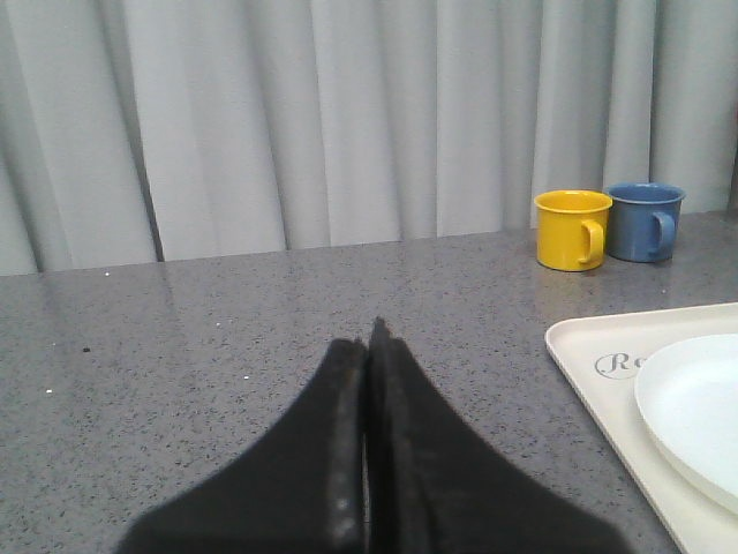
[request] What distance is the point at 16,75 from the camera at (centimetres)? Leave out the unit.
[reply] 63.2
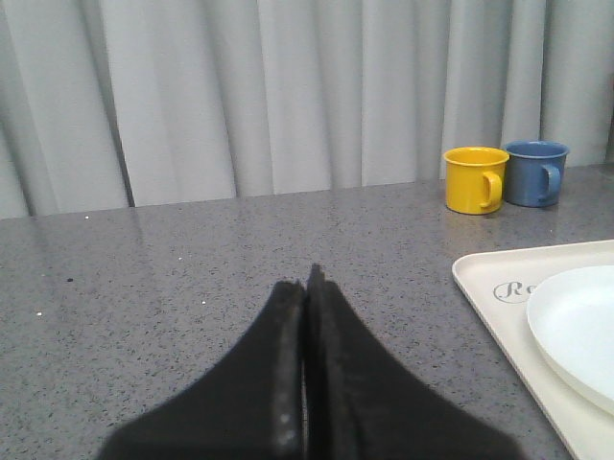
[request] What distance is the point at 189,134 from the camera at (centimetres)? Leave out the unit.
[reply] 66.5
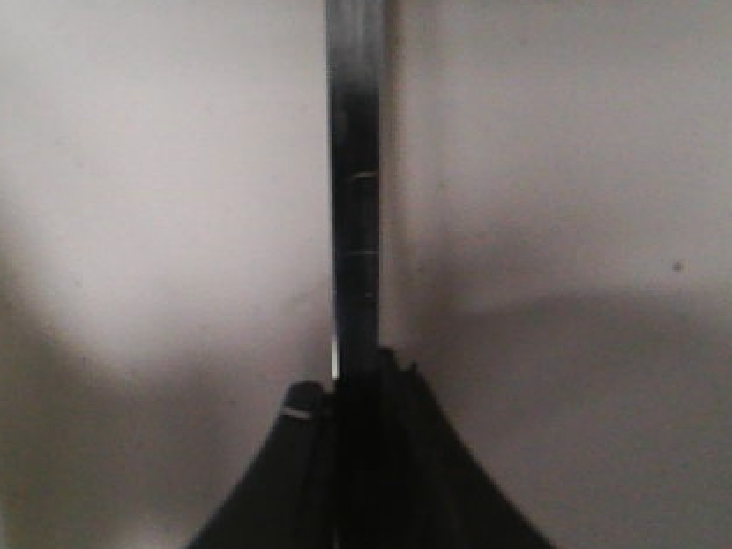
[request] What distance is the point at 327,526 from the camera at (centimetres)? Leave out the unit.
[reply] 9.4
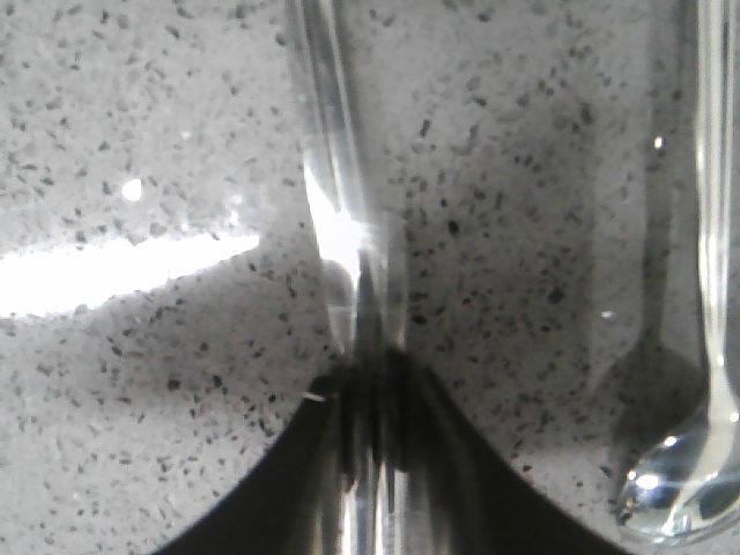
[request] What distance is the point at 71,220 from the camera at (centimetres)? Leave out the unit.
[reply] 11.0
